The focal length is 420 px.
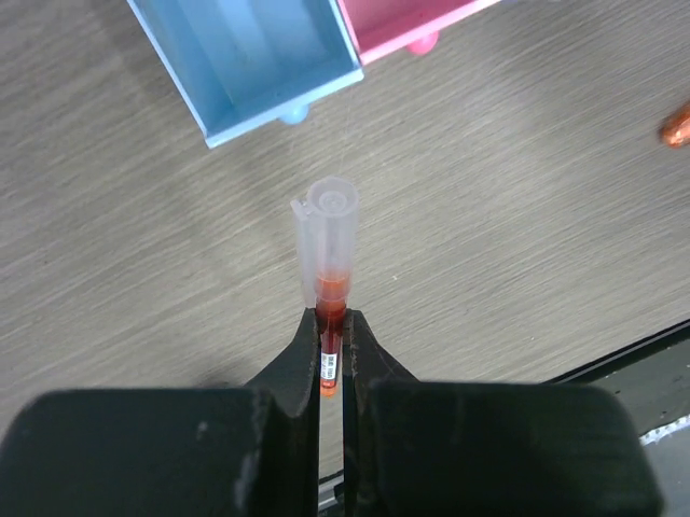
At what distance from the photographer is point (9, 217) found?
0.26 metres

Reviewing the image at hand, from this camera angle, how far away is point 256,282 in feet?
0.99

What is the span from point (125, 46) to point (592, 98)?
0.28 metres

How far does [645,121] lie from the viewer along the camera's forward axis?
0.29 metres

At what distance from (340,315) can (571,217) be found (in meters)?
0.25

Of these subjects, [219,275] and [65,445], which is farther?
[219,275]

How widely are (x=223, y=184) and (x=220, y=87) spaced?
6.0 cm

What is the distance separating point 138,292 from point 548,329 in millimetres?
328

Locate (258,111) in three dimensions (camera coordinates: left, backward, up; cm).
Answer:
(4.0, -19.0, 6.7)

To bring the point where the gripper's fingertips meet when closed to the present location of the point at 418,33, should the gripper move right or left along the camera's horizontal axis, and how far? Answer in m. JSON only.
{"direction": "right", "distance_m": 0.033}

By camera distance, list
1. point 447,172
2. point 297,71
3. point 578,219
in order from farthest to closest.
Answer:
point 578,219 → point 447,172 → point 297,71

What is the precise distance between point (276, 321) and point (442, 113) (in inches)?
7.37

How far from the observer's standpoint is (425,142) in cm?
27.3

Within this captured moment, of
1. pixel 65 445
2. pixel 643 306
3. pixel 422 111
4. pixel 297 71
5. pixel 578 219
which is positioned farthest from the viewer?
pixel 643 306

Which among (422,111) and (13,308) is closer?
(422,111)

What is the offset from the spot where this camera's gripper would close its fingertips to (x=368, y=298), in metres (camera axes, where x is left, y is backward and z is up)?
(-0.020, -0.173, -0.011)

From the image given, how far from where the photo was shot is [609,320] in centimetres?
36.8

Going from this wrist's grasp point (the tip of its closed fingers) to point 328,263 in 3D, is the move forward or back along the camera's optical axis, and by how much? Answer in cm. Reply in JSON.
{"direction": "back", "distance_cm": 4.0}

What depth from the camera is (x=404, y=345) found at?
0.35 meters

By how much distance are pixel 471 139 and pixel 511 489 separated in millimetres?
274

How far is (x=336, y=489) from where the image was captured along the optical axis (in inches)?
16.82

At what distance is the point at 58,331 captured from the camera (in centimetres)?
29.9

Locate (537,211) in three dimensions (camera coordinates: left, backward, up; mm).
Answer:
(-140, -308, 36)

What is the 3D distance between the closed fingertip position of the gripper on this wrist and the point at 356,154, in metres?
0.15

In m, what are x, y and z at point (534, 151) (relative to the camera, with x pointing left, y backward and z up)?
(-0.128, -0.286, 0.074)

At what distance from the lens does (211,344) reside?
1.056 feet

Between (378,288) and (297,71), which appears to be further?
(378,288)
